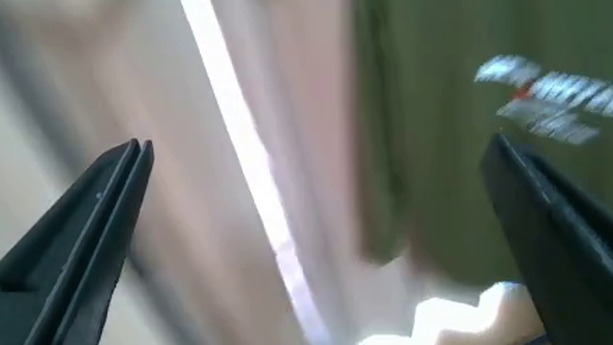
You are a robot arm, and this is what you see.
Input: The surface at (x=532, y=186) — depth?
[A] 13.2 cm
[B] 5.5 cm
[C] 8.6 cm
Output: A
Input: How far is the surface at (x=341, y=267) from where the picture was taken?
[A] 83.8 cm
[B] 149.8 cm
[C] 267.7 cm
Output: A
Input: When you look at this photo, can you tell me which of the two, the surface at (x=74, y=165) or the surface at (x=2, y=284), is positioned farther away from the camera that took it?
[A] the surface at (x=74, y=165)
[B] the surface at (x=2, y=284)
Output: A
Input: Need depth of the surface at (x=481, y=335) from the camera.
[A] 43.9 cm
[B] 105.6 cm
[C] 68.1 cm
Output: B
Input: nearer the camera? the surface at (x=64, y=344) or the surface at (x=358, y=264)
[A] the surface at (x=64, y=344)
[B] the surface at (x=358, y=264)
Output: A
